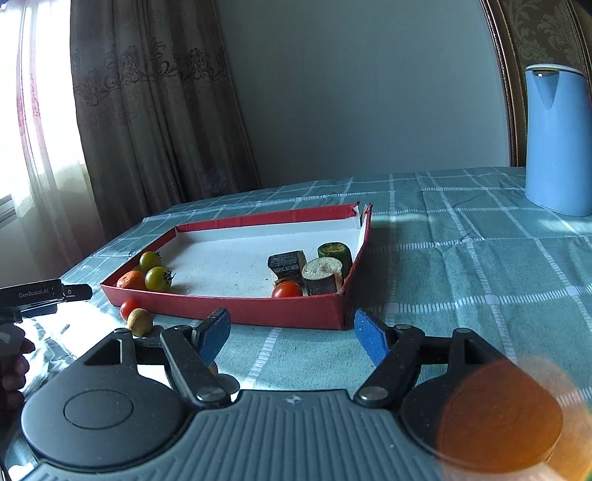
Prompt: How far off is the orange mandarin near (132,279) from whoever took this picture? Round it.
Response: 30cm.

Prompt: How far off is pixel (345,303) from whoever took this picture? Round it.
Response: 21cm.

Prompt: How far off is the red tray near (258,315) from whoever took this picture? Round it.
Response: 22cm.

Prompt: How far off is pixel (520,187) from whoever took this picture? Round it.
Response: 38cm.

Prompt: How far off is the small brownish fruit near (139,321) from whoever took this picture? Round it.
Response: 24cm.

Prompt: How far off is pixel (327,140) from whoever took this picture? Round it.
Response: 118cm.

